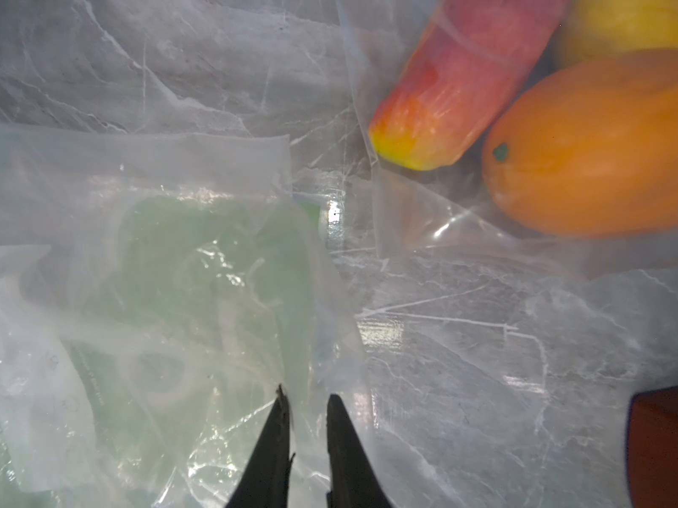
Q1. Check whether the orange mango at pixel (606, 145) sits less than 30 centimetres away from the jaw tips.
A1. Yes

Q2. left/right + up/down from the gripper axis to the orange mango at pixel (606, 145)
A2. Right: 11.1 centimetres / up: 7.2 centimetres

